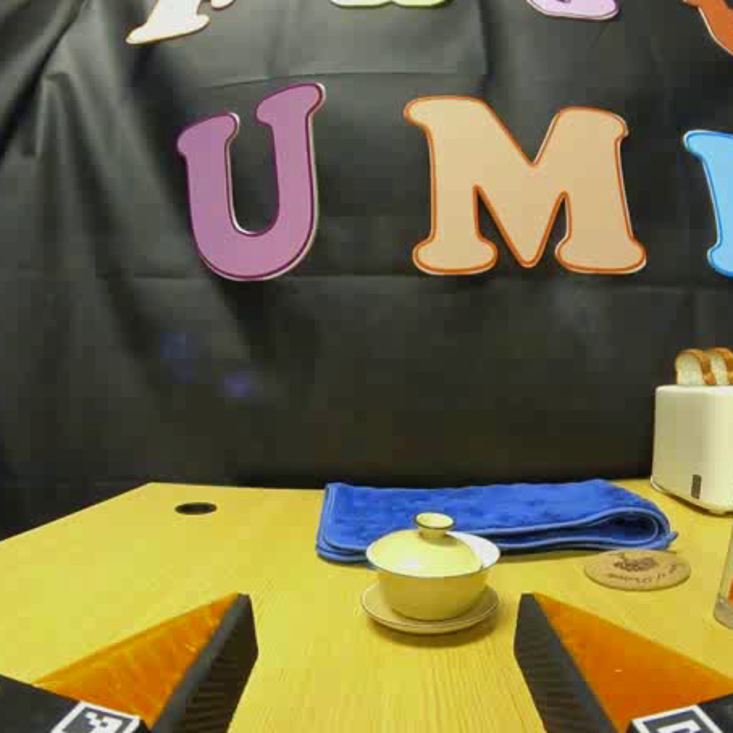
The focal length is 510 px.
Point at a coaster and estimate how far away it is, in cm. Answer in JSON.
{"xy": [632, 567], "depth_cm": 36.4}
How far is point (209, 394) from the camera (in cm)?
71.2
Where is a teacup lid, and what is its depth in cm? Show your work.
Position in the image: (417, 551)
Opposite edges: (372, 544), (464, 544)
Apparent span = 464 - 372 = 92 px
Actual span: about 5.7 cm
Distance = focal length * actual span / apparent span = 510 * 5.7 / 92 = 31.6 cm
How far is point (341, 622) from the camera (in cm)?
30.3
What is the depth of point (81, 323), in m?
0.681
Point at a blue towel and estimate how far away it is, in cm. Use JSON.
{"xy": [590, 514], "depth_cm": 42.0}
